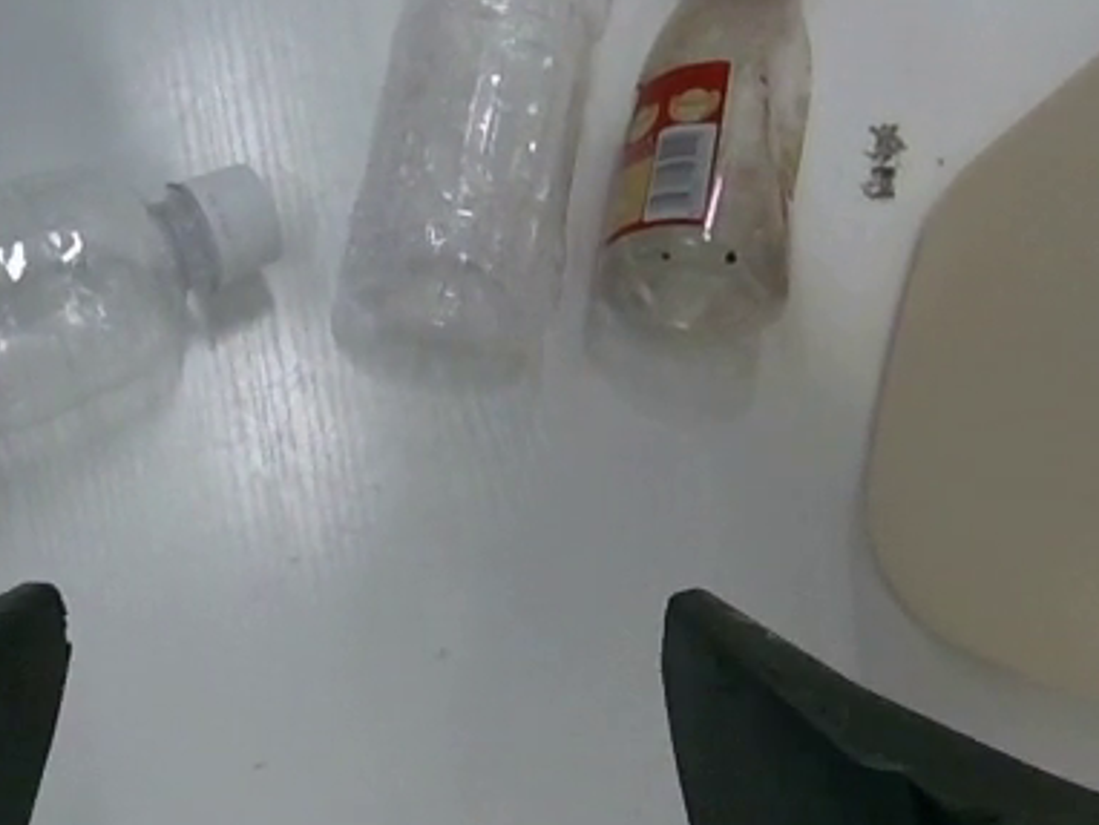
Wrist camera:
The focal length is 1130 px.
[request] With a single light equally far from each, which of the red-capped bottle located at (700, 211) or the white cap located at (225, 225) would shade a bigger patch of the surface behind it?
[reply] The red-capped bottle.
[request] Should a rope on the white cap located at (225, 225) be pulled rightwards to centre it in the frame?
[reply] Yes.
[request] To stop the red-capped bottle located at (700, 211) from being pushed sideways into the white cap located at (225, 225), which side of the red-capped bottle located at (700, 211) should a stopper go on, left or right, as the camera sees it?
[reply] Left.
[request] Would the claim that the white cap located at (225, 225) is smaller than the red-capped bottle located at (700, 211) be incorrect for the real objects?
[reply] No.
